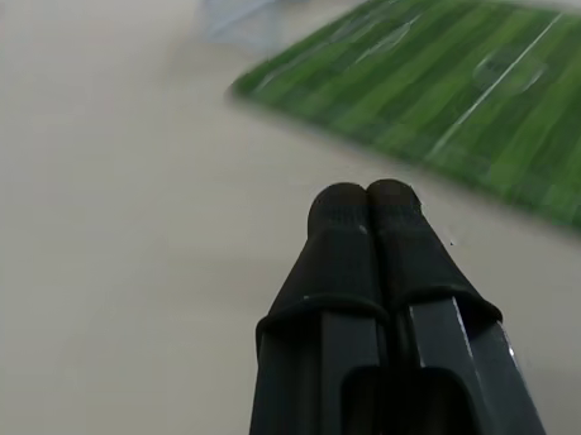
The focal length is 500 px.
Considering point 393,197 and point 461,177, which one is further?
point 461,177

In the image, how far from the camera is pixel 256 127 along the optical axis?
23.5 cm

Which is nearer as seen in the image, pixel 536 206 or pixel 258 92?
pixel 536 206

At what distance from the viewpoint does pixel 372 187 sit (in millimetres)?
95

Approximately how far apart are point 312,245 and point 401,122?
164mm

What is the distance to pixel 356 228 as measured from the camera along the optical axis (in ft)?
0.252

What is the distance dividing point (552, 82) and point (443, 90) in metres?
0.055

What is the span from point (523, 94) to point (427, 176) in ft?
0.264

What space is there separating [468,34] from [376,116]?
0.104 m

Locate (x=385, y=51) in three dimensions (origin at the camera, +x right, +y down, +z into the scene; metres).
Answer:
(0.054, -0.095, 0.277)

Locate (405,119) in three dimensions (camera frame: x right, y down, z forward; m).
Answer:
(0.053, -0.045, 0.226)

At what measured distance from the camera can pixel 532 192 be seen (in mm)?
181

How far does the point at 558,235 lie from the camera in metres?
0.165

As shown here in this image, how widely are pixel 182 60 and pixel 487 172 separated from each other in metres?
0.189

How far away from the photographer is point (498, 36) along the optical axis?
27.7 centimetres

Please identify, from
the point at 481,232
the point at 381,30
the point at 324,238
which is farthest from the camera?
the point at 381,30

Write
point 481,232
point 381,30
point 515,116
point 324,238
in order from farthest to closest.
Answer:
point 381,30 > point 515,116 > point 481,232 > point 324,238

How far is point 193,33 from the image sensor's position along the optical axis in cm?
32.0

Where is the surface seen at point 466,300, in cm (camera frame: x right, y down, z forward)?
(2.3, 1.1, 6.5)

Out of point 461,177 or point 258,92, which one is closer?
point 461,177

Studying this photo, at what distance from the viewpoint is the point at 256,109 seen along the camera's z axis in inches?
9.70

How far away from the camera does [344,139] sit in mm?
220

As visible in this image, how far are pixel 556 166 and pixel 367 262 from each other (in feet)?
0.508
